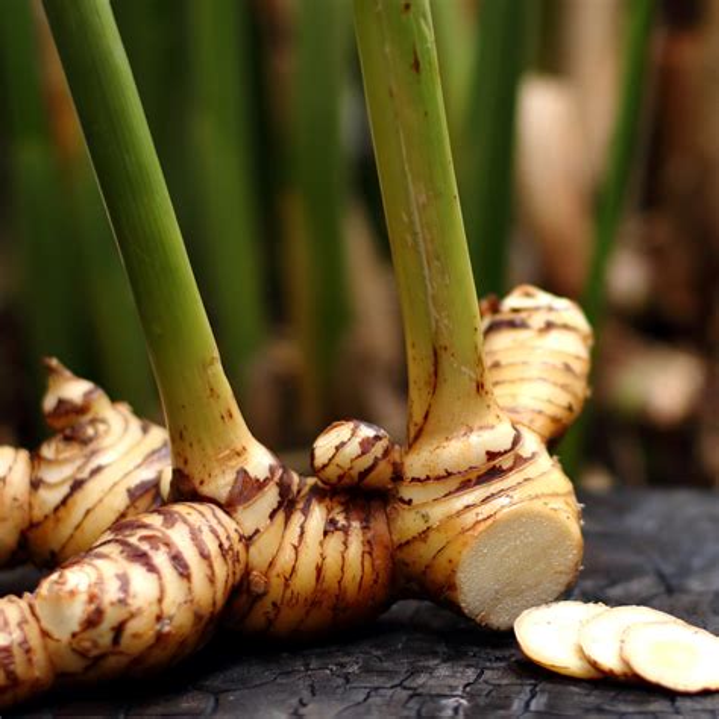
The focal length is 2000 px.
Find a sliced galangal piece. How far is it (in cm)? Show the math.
Pixel: (612, 637)
Edge pixels: (589, 660), (649, 607)
Span in the image = sqrt((649 - 589)^2 + (660 - 607)^2) = 80 px
Physical span ≈ 2.1 cm
Depth = focal length * physical span / span in the image = 2000 * 2.1 / 80 = 52.5 cm
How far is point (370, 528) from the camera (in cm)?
54.6
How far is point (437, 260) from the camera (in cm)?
52.6
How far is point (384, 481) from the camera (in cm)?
54.4
